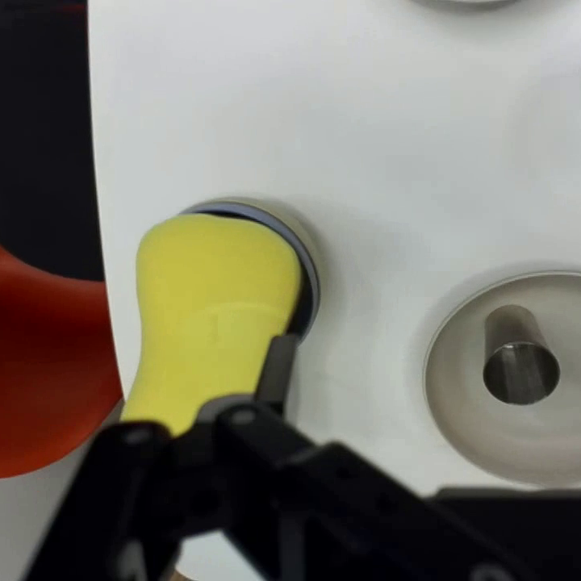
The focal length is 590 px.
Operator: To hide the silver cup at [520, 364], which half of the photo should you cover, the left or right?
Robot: right
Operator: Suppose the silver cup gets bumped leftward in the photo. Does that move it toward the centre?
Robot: yes
